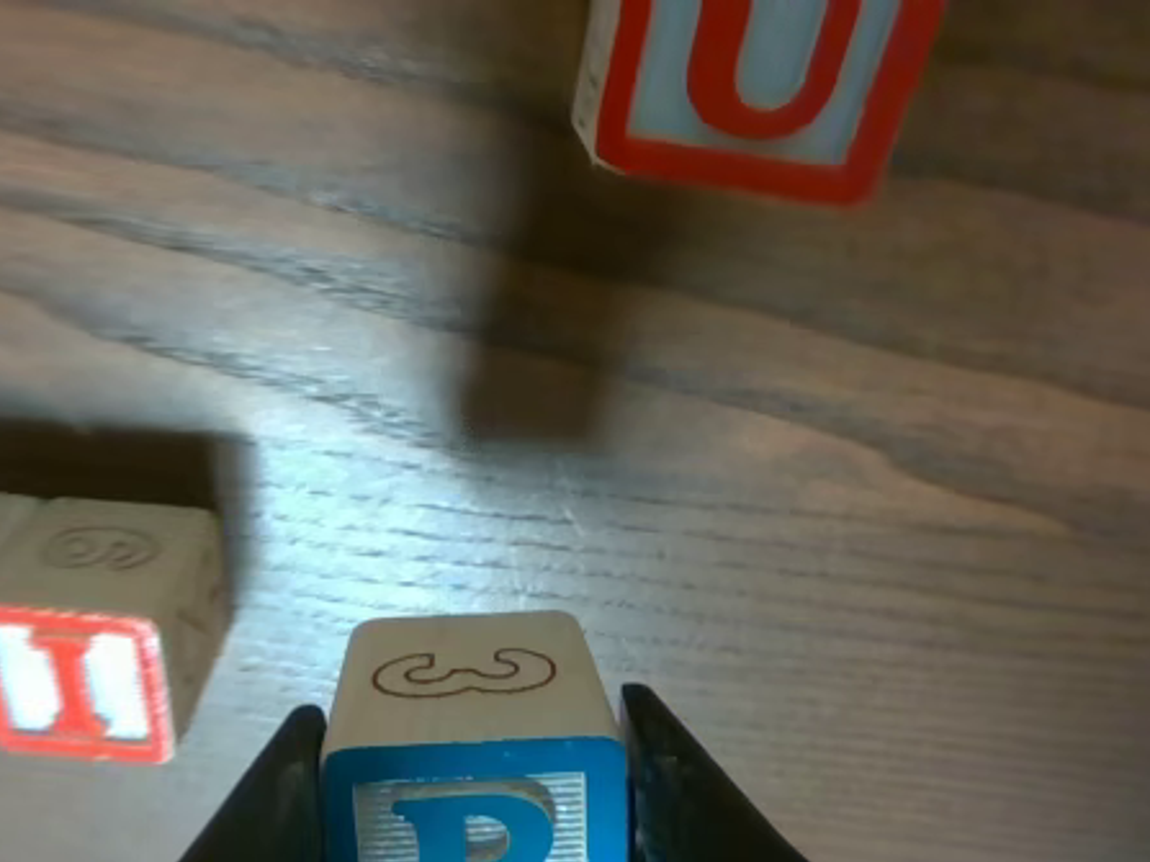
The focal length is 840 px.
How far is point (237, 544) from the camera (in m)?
0.148
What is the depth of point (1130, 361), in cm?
12.3
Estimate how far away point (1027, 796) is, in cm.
16.5
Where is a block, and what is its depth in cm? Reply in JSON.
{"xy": [474, 755], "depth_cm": 8.1}
